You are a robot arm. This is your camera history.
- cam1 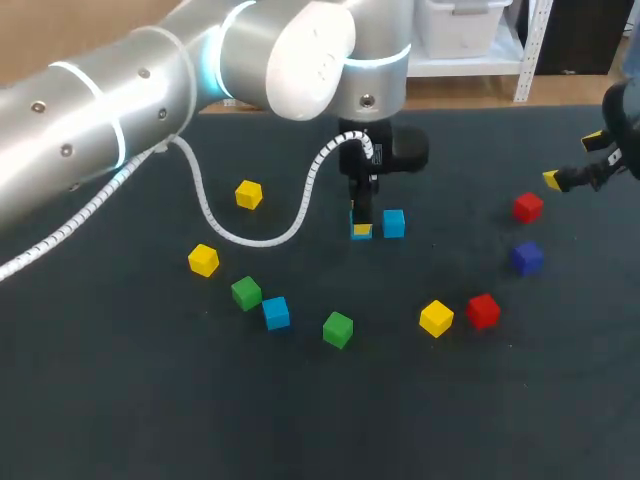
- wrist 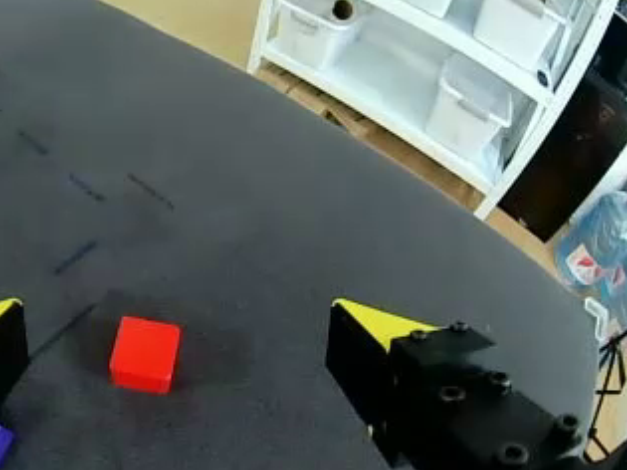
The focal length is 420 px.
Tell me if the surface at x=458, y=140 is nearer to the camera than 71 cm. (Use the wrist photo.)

Nope.

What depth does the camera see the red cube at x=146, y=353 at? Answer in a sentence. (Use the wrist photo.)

The red cube at x=146, y=353 is at a depth of 18.7 cm.

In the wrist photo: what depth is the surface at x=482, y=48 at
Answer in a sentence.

The depth of the surface at x=482, y=48 is 113.5 cm.

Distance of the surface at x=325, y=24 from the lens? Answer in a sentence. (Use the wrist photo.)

The depth at the surface at x=325, y=24 is 133.5 cm.

